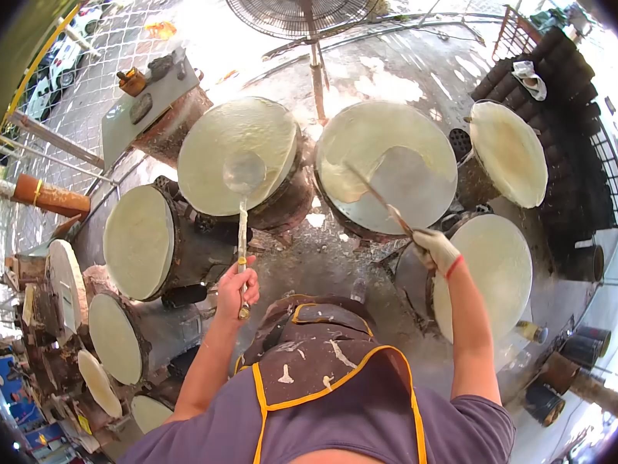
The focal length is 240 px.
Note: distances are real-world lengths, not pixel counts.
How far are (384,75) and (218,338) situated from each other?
6.705 feet

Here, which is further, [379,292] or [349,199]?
[379,292]

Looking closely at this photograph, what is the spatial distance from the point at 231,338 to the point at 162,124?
710 mm

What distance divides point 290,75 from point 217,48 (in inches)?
44.83

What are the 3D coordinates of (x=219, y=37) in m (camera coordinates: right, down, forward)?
(-0.983, -2.147, 1.806)

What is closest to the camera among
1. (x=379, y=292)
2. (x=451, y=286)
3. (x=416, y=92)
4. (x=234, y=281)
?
(x=234, y=281)

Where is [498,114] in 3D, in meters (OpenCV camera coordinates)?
(0.656, -0.410, 0.548)

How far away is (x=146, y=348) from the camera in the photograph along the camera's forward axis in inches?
25.15

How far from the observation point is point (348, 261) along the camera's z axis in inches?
54.15

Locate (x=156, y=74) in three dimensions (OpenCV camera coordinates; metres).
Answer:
(-0.584, -0.605, 0.613)

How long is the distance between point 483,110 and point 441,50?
1.900m

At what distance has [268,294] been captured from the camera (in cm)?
136.6

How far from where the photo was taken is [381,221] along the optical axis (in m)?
0.579

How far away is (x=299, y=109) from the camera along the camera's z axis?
1.537 metres

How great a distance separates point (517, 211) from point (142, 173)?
10.640 feet

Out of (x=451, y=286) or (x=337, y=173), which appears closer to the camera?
(x=451, y=286)

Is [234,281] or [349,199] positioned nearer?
[234,281]

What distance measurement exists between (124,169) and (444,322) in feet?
8.513

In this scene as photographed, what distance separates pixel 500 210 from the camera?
1440 millimetres

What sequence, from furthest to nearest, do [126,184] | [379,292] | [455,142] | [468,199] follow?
[126,184] → [379,292] → [468,199] → [455,142]

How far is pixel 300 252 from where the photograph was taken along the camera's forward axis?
143.0 cm

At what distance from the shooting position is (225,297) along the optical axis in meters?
0.375

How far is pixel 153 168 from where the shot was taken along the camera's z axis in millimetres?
1614
